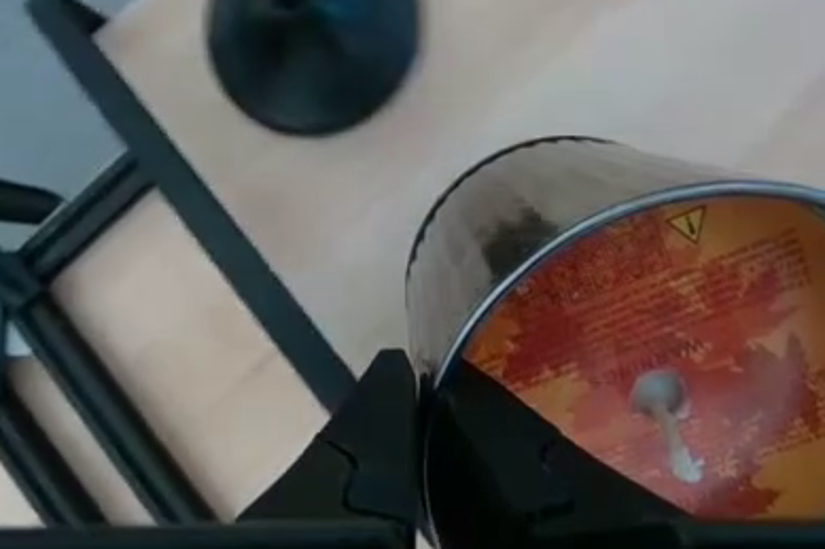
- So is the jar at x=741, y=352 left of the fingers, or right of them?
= right
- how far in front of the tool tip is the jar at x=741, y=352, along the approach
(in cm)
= 1.6
